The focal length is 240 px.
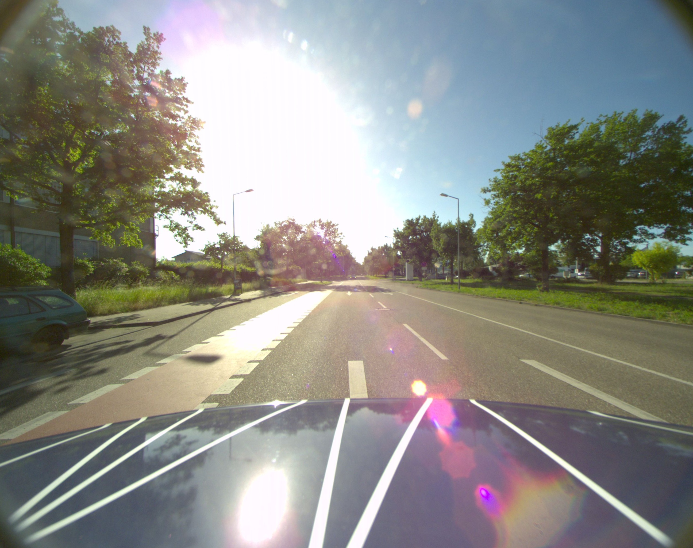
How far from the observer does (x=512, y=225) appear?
13951 mm

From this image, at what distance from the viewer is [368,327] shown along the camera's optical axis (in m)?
7.55

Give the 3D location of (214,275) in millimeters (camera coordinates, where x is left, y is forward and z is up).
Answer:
(13926, 25395, 162)

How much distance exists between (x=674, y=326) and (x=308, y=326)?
11419mm

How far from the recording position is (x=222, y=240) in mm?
23114

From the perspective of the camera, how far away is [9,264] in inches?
402

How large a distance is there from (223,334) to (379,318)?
17.1 feet

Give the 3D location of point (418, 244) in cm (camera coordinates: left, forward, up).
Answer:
(-1109, 3824, 505)

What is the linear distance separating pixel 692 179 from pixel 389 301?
20361 millimetres

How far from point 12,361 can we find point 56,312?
54.9 inches

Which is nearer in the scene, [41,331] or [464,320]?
[41,331]

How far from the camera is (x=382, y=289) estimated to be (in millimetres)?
24817

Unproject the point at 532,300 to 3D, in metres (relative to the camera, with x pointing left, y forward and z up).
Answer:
(-10.30, 13.57, -1.30)

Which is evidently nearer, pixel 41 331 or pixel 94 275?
pixel 41 331

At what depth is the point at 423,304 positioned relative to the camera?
1304cm

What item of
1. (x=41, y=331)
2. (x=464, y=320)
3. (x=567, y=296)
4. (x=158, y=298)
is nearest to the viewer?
(x=41, y=331)

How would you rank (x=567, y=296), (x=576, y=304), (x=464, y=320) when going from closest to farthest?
1. (x=464, y=320)
2. (x=576, y=304)
3. (x=567, y=296)

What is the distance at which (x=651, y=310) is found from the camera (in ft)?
30.3

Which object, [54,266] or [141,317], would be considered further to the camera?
[54,266]

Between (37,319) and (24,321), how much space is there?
0.58ft

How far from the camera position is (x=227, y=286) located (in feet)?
76.4

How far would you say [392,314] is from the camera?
9828 mm

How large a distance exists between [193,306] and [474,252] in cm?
4269
